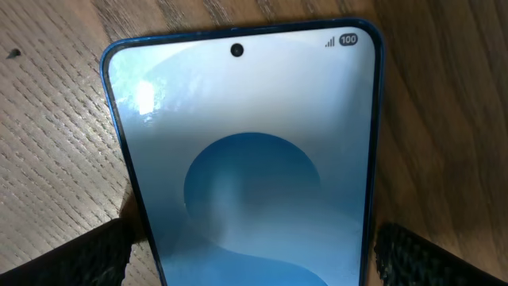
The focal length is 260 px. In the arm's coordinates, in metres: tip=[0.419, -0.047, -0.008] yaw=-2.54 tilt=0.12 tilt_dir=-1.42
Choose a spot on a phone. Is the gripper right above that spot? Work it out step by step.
Phone: at (244, 104)
Spot straight below the gripper: (253, 234)
Offset right in the image ≈ -0.003 m
Offset up in the image ≈ 0.049 m
Image right, in the arm's axes = (cos(yaw), sin(yaw)) = (cos(-2.54), sin(-2.54)) = (-0.824, -0.566)
Image up, in the arm's axes = (-sin(yaw), cos(yaw)) = (0.566, -0.824)
Move = offset right × image right + offset up × image up = -0.003 × (-0.824, -0.566) + 0.049 × (0.566, -0.824) = (0.030, -0.039) m
Goal = tip + move = (0.419, -0.047) + (0.030, -0.039) = (0.449, -0.086) m
Distance to move = √(0.030² + (-0.039)²) = 0.049 m
Lined up (within 0.02 m)? 0.049 ≥ 0.02, so no
